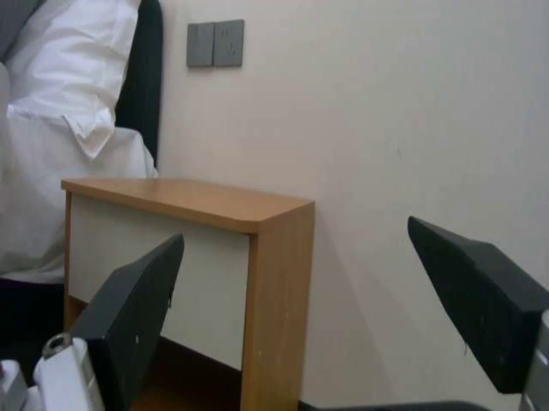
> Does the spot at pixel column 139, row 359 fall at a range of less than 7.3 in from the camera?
Yes.
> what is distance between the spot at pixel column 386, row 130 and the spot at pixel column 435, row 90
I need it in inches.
4.3 in.
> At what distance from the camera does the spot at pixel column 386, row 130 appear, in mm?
601 mm.
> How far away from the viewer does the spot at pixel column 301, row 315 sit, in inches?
24.6 in.
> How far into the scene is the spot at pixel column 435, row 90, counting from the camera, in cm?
56.3 cm.
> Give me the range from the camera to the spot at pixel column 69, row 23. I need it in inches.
24.6 in.
